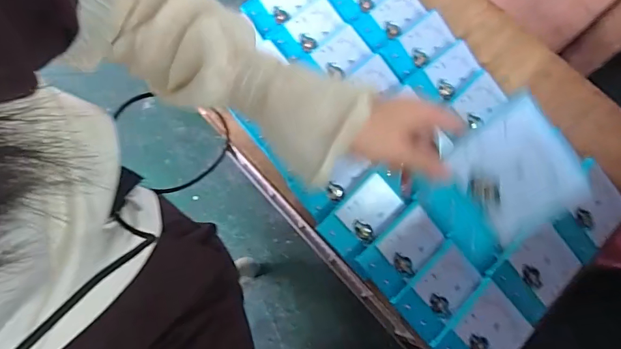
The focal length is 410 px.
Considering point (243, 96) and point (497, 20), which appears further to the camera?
point (497, 20)

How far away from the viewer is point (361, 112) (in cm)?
29.9

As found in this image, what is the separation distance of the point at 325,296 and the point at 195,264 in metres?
0.59

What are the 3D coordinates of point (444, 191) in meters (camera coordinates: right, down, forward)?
(0.114, 0.015, 0.353)

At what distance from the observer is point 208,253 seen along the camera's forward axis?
1.348 ft

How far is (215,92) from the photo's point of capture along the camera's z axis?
33.0cm

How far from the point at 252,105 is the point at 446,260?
1.093 ft

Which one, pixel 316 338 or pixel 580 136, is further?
pixel 316 338

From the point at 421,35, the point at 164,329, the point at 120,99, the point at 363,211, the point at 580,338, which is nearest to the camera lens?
the point at 164,329

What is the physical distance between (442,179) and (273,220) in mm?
688

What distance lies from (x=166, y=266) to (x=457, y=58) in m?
0.49

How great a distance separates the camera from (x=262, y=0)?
640mm

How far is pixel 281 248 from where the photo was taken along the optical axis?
0.98 metres

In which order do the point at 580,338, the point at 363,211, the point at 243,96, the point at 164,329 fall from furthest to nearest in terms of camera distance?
the point at 580,338
the point at 363,211
the point at 164,329
the point at 243,96

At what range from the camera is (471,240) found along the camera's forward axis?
358 mm

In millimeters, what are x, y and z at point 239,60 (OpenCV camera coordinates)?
(-54, -86, 311)

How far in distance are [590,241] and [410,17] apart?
41.1 cm

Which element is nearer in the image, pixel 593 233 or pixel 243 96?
pixel 243 96

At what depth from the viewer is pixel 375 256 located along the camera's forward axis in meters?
0.53

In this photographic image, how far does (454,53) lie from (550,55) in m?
0.18

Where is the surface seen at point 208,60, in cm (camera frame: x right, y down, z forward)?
(-7.7, -8.6, 31.2)

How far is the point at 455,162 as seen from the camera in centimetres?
34.7

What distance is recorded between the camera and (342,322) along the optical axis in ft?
2.98
